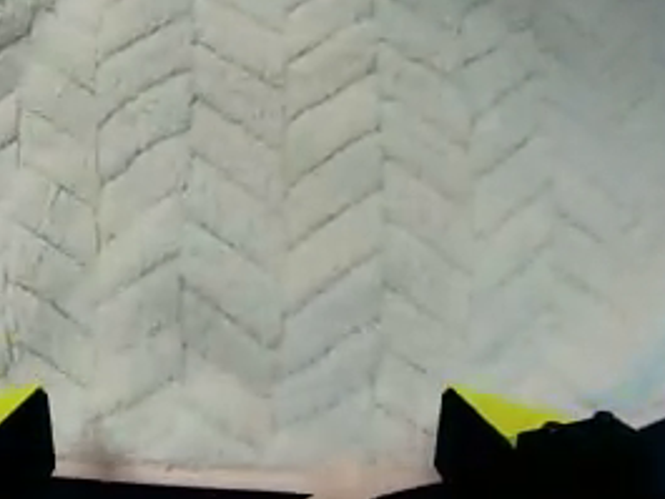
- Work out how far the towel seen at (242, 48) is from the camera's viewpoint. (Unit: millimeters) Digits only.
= 129
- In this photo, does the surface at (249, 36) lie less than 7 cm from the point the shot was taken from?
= No.
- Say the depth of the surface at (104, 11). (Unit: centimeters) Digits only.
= 12.3
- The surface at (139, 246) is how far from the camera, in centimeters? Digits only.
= 12.4
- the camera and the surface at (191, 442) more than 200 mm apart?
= No.
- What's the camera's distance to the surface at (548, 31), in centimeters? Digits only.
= 14.4
